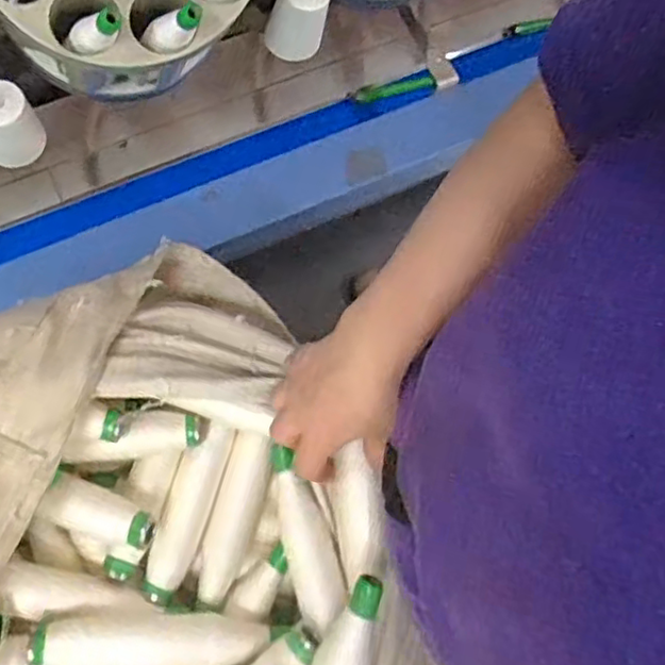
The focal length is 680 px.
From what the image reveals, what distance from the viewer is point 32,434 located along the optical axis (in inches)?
19.38

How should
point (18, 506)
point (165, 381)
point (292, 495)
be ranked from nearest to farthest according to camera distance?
point (18, 506) < point (165, 381) < point (292, 495)

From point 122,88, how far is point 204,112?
46.4cm

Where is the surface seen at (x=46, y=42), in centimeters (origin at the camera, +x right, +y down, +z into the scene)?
(-22.8, -23.1, 48.5)

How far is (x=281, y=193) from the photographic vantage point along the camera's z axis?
1027 millimetres

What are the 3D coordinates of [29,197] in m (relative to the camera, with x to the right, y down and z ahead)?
(-0.498, -0.219, 1.028)

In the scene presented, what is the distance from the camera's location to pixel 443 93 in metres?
1.089

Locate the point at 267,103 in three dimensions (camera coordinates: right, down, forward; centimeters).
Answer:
(-11.3, -40.3, 114.2)

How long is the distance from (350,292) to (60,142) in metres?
0.581

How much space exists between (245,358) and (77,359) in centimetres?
13.3

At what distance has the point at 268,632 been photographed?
56.0cm

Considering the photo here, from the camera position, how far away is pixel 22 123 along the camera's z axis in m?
0.569

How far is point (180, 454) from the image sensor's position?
56.1 centimetres

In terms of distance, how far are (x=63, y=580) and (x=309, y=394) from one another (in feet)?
0.801

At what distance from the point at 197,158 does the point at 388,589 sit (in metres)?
0.820

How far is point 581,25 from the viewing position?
347mm

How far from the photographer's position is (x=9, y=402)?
489 millimetres

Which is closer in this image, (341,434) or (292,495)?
(341,434)

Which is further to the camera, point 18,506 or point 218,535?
point 218,535

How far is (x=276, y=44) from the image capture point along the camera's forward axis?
68.5 cm

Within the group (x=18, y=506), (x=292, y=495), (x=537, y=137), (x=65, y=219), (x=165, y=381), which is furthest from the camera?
(x=65, y=219)

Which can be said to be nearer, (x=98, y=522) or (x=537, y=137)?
(x=537, y=137)

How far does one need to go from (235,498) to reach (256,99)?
777 millimetres
